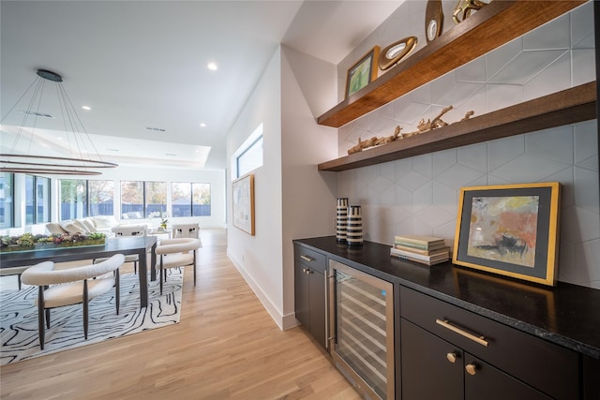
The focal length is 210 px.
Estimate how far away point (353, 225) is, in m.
1.855
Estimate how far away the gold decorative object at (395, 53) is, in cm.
158.8
